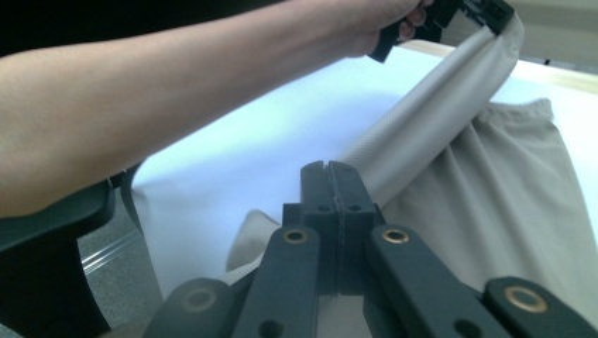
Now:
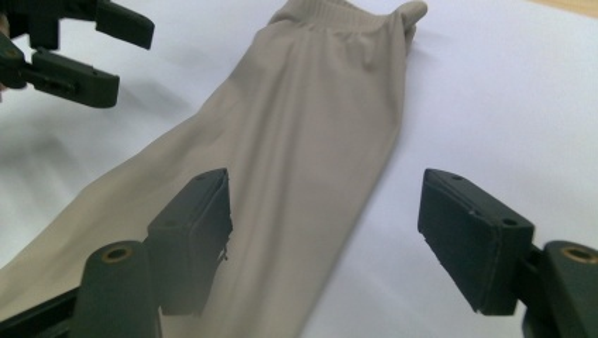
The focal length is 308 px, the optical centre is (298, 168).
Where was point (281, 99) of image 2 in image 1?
[465, 198]
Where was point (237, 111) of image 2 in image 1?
[425, 207]
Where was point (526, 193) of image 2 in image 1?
out of view
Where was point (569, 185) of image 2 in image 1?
out of view
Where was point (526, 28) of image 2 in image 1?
out of view
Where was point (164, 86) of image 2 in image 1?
hidden
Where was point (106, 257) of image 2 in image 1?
on the gripper
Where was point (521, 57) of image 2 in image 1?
out of view
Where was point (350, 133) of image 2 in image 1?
[553, 237]
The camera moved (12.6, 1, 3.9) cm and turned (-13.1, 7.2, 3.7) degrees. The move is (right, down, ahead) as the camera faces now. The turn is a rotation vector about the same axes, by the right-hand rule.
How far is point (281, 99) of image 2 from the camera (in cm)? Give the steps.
Match in image 1: (465, 198)
Lens distortion: small
Without the rotation = (465, 198) rotated by (13.1, -7.2, -3.7) degrees = (418, 118)
Parallax in x = 418 - 281 = 137 px
Pixels from centre = 418 - 298 = 120 px
Depth = (focal length * move right - pixels from centre * move ahead) / parallax = (308 * 12.6 - 120 * 3.9) / 137 = (3880.8 - 468) / 137 = 3412.8 / 137 = 24.9 cm
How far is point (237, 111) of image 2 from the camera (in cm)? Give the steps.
Match in image 1: (425, 207)
Lens distortion: small
Without the rotation = (425, 207) rotated by (13.1, -7.2, -3.7) degrees = (382, 129)
Parallax in x = 382 - 237 = 145 px
Pixels from centre = 382 - 298 = 84 px
Depth = (focal length * move right - pixels from centre * move ahead) / parallax = (308 * 12.6 - 84 * 3.9) / 145 = (3880.8 - 327.6) / 145 = 3553.2 / 145 = 24.5 cm
